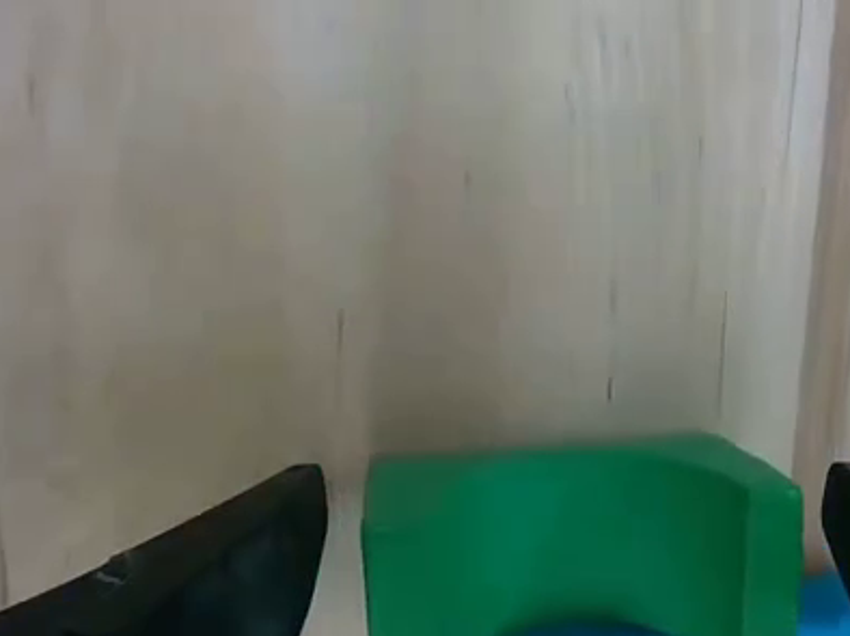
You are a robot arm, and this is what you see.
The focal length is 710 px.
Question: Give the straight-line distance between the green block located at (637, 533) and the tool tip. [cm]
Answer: 0.9 cm

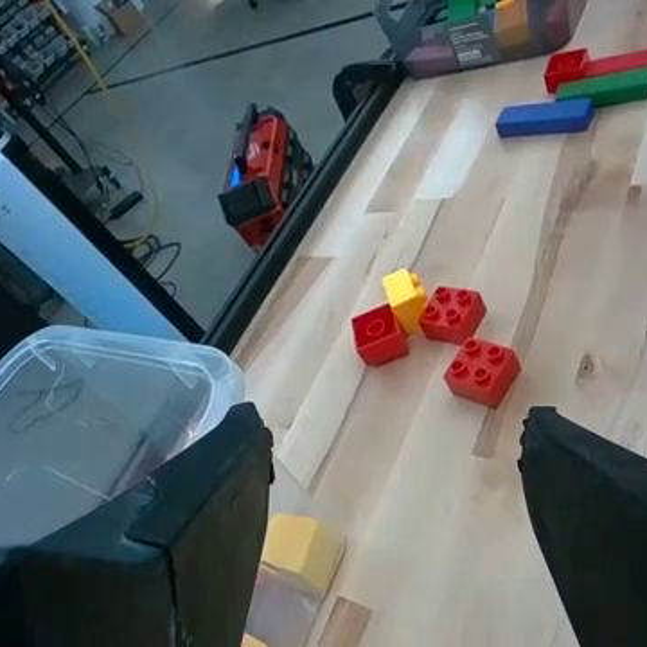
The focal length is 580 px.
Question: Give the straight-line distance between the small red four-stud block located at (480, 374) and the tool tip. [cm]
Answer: 23.9 cm

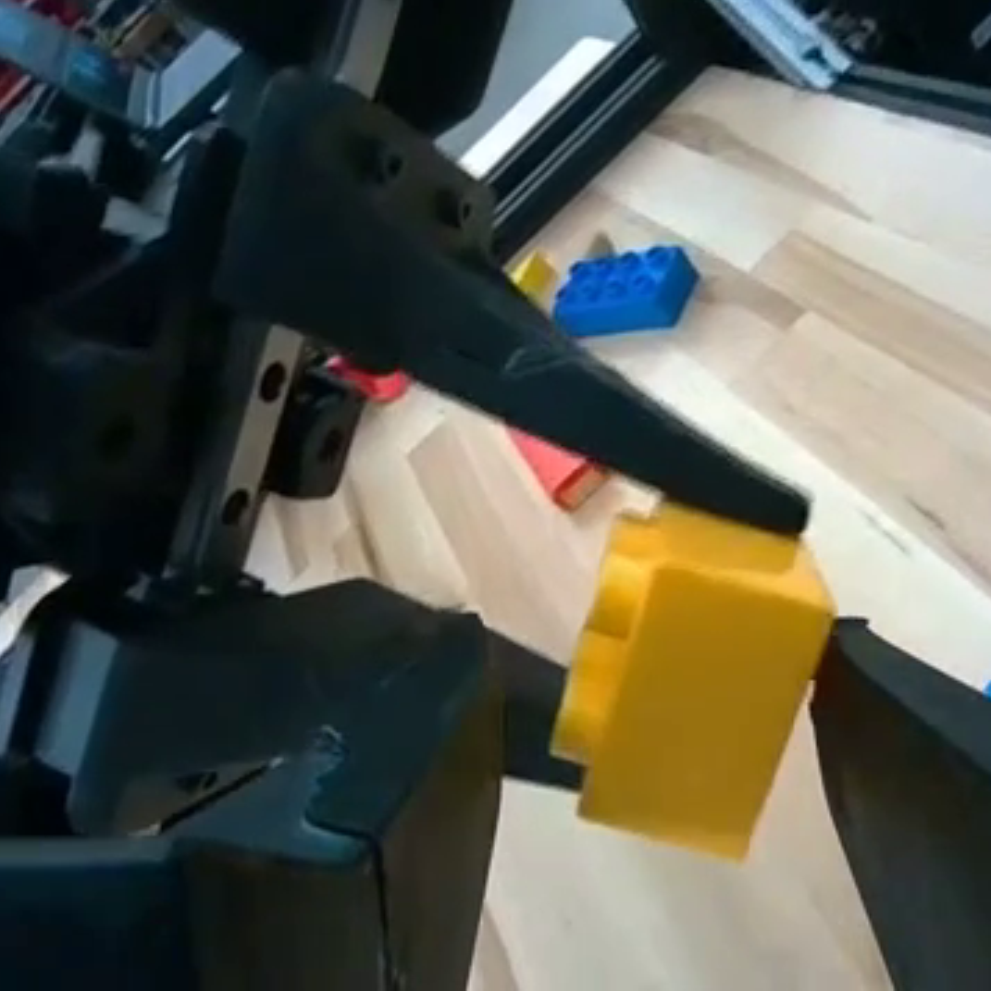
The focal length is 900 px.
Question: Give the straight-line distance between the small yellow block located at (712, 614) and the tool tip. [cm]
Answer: 2.0 cm

